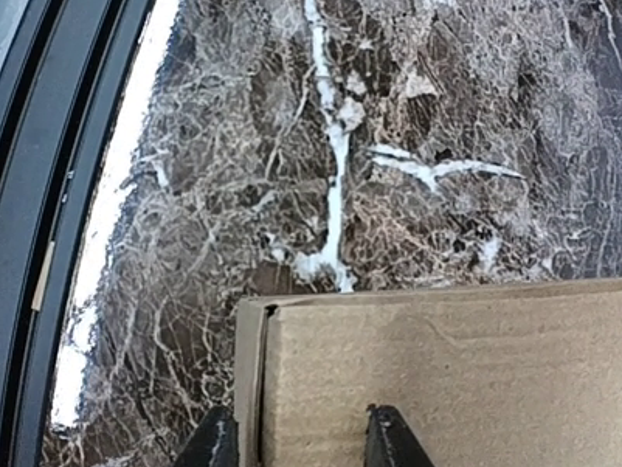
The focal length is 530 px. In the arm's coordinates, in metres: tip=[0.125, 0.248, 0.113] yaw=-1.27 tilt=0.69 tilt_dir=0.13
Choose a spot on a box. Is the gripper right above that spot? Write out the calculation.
Box: at (539, 391)
Going straight down, the gripper lands at: (303, 429)
Error right in the picture ≈ 0.050 m
Error up in the picture ≈ 0.003 m
Picture right, in the arm's axes = (cos(yaw), sin(yaw)) = (cos(-1.27), sin(-1.27)) = (0.296, -0.955)
Picture up, in the arm's axes = (-sin(yaw), cos(yaw)) = (0.955, 0.296)
Move = error right * picture right + error up * picture up = 0.050 * (0.296, -0.955) + 0.003 * (0.955, 0.296) = (0.018, -0.047) m
Target = tip + move = (0.125, 0.248) + (0.018, -0.047) = (0.143, 0.201) m
Distance to move = sqrt(0.018^2 + (-0.047)^2) = 0.050 m
Lined up (within 0.02 m)? 0.050 >= 0.02, so no
